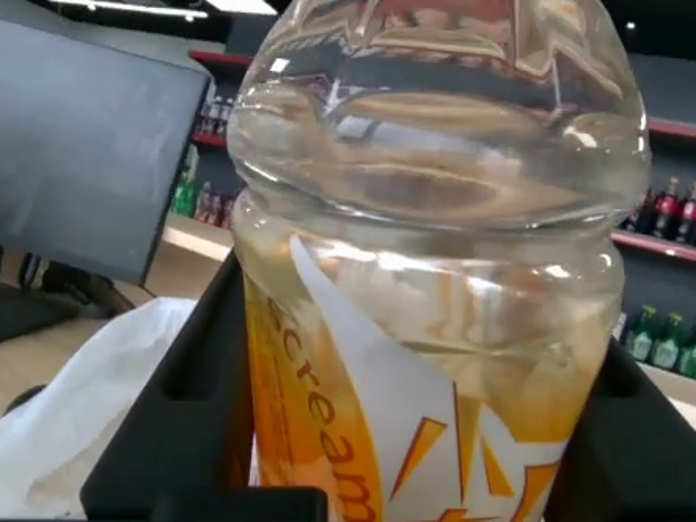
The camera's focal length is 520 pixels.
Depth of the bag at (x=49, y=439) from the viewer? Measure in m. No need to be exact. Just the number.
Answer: 0.37
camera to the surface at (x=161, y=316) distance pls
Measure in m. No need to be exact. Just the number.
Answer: 0.47
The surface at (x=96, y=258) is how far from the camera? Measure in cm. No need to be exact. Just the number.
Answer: 63
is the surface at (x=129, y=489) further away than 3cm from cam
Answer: Yes
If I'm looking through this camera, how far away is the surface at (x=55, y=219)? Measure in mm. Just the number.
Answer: 644
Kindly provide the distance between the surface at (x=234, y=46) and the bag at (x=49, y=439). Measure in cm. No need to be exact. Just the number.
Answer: 271
